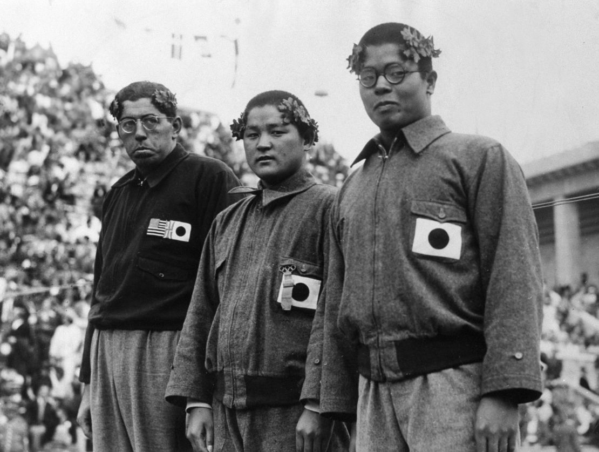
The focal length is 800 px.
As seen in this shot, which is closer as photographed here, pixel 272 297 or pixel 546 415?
pixel 272 297

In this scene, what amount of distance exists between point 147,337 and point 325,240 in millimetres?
841

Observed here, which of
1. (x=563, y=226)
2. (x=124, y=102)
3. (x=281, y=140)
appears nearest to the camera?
(x=281, y=140)

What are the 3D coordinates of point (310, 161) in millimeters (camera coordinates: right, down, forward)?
(92, -560, 7008)

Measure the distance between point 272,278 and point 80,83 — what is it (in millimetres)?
6581

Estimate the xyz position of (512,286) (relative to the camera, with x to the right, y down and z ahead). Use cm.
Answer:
(49, 14, 183)

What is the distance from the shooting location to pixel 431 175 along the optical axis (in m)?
2.00

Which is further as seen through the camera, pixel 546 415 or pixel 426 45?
pixel 546 415

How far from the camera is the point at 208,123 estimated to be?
793 centimetres

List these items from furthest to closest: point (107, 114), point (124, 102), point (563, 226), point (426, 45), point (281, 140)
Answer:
1. point (107, 114)
2. point (563, 226)
3. point (124, 102)
4. point (281, 140)
5. point (426, 45)

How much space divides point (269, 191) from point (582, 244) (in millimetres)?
3807

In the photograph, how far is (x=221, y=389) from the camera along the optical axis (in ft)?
8.14

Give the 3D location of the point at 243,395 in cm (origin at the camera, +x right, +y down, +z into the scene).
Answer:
(-17, 50, 238)

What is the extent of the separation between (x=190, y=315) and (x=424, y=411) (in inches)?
42.3

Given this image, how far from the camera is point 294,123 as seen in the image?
2.64 meters

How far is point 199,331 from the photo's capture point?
2.67 m

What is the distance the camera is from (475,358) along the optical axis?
1.87m

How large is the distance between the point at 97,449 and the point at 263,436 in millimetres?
897

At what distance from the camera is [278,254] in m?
2.50

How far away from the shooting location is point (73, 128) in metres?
8.27

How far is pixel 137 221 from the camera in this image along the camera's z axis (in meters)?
3.06

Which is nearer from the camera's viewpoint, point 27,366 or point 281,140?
point 281,140

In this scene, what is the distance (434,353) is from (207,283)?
3.48 ft
